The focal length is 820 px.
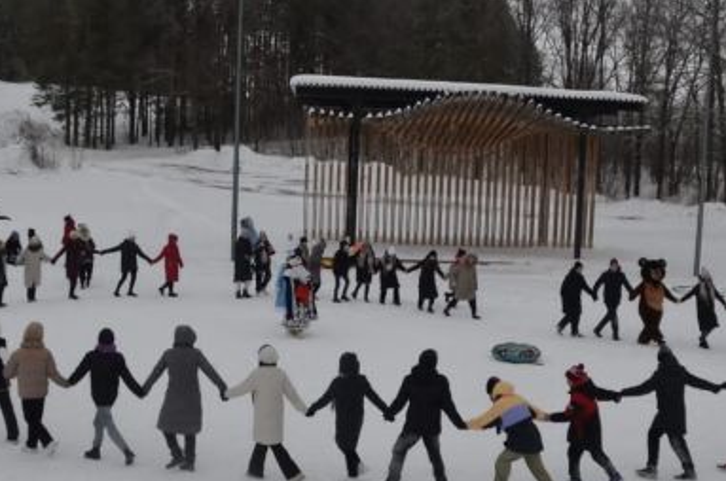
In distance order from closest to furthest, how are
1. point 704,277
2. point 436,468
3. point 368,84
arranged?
point 436,468 → point 704,277 → point 368,84

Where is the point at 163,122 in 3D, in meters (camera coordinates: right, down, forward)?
(-13.54, -8.15, 57.16)

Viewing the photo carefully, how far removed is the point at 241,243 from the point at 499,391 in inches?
420

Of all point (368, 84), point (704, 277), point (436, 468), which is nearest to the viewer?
point (436, 468)

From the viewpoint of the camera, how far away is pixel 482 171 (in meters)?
25.2

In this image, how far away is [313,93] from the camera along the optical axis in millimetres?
25079

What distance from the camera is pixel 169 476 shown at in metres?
8.48

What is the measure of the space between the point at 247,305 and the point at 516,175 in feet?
38.3

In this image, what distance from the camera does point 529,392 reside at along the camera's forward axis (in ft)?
37.6

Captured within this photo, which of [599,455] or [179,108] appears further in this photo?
[179,108]

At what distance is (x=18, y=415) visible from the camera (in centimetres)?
1061

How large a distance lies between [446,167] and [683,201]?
923 inches

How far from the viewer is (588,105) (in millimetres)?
26852

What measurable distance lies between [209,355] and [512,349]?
478 centimetres

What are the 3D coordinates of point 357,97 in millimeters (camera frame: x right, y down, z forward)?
(-141, -4398, 25085)

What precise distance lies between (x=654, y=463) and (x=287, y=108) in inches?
2079

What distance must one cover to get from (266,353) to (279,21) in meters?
48.1

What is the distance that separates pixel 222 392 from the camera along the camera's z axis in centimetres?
887

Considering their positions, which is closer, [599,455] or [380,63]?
[599,455]

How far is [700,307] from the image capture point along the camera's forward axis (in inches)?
565

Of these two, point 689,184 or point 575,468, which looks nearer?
point 575,468

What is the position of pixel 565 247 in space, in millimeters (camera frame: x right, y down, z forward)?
(6632, 216, 26208)

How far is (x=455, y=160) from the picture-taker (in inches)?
986
